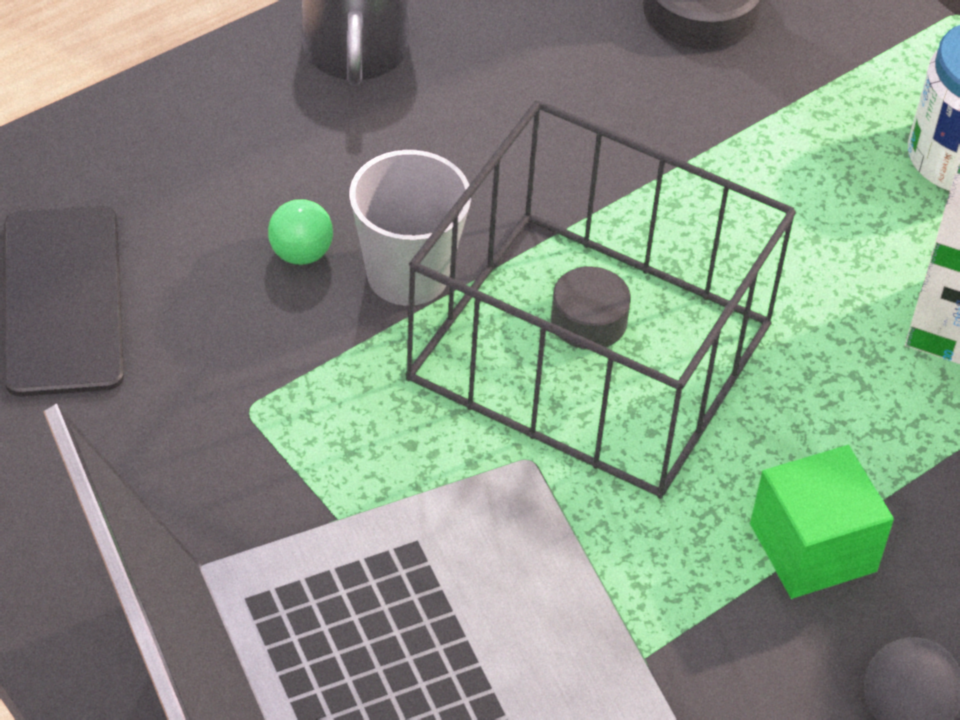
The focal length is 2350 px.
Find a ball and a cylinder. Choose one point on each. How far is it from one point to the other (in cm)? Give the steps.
Ball: at (300, 232), depth: about 153.6 cm
Cylinder: at (591, 305), depth: about 152.0 cm
Gap in the image plane: about 19.6 cm
Depth gap = 153.6 - 152.0 = 1.6 cm
Total distance = sqrt(gap in the image plane^2 + depth gap^2) = sqrt(19.6^2 + 1.6^2) = 19.7 cm
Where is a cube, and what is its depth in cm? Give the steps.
Location: (820, 521)
Opposite edges: (802, 459), (841, 582)
Apparent size = sqrt((841 - 802)^2 + (582 - 459)^2) = 129 px
Actual size: about 8.0 cm
Distance = focal length * actual size / apparent size = 2350 * 8.0 / 129 = 145.7 cm
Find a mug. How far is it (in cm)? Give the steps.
Location: (355, 36)
Opposite edges: (303, 43), (407, 43)
Apparent size = 407 - 303 = 104 px
Actual size: about 7.4 cm
Distance = focal length * actual size / apparent size = 2350 * 7.4 / 104 = 167.2 cm
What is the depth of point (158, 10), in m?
2.995
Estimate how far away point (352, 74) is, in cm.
162.4
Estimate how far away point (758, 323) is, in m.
1.552
